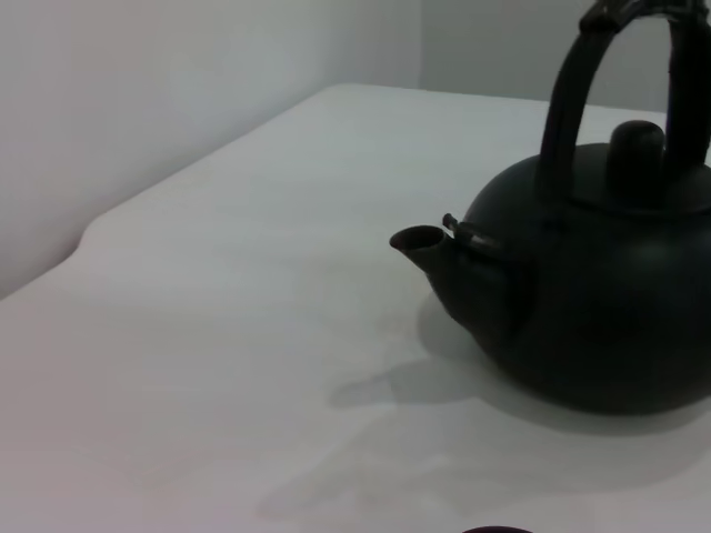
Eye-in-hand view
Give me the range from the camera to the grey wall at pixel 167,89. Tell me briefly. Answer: 517 millimeters.
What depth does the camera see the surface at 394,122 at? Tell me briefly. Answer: Close to 640 millimeters.
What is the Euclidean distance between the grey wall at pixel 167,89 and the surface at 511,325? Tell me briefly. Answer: I get 357 millimeters.
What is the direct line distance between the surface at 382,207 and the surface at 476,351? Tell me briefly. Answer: Around 174 millimeters.
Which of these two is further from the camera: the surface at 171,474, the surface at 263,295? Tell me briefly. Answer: The surface at 263,295 is deeper.
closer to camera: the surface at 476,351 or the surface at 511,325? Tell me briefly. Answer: The surface at 511,325, by the look of it.
